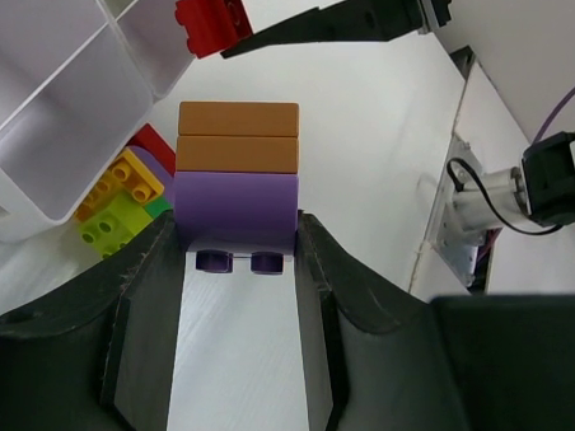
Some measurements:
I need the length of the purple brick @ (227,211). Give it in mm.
31 millimeters end to end.
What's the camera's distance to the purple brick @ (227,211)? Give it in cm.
About 12.8 centimeters.
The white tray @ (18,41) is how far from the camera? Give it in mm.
The depth is 282 millimeters.
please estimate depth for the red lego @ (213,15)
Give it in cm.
Around 26.2 centimeters.
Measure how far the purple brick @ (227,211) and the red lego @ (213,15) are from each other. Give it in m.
Around 0.162 meters.
